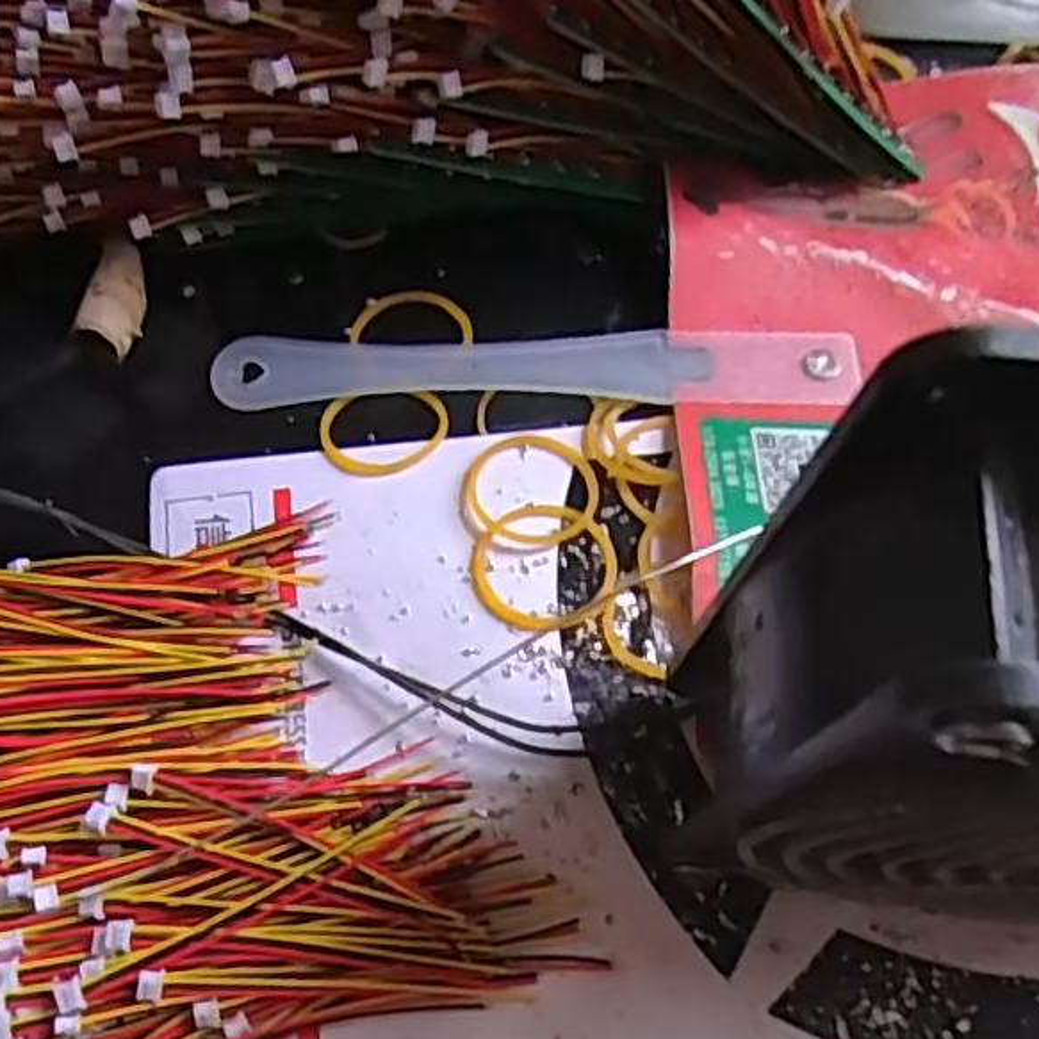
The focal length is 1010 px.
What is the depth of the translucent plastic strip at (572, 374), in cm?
24.7
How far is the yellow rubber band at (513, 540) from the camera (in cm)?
22.3
